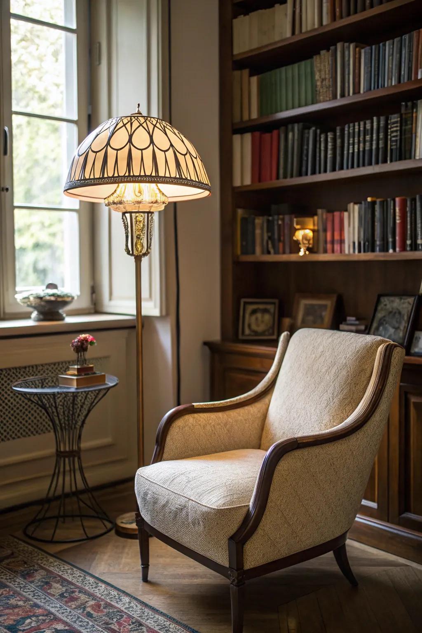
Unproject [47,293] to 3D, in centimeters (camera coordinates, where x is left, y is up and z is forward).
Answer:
(79, 11, 317)

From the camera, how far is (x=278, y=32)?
10.5 feet

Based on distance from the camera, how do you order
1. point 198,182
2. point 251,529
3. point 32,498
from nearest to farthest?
point 251,529
point 198,182
point 32,498

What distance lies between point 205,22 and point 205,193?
1287 millimetres

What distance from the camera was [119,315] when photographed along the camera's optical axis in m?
3.52

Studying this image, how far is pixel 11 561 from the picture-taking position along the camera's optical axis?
8.30ft

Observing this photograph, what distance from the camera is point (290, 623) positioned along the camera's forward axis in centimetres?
208

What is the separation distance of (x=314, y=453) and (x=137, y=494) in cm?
67

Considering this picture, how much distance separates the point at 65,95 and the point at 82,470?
199 centimetres

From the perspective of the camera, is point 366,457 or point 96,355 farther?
point 96,355

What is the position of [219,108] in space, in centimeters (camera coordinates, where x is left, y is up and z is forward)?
(-4, 110, 345)

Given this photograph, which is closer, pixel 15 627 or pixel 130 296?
pixel 15 627

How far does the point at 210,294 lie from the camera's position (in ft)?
11.4

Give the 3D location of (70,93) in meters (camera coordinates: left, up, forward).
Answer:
(0.76, 1.21, 3.54)

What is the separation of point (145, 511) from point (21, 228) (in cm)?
176

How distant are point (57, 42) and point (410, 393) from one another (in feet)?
8.36

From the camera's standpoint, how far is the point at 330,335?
96.6 inches

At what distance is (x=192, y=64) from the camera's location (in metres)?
3.32

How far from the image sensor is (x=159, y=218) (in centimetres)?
324

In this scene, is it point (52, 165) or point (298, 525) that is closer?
point (298, 525)

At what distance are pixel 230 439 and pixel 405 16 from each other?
6.36 feet

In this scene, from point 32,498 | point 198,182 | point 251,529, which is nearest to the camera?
point 251,529

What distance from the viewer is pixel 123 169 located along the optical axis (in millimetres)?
2217
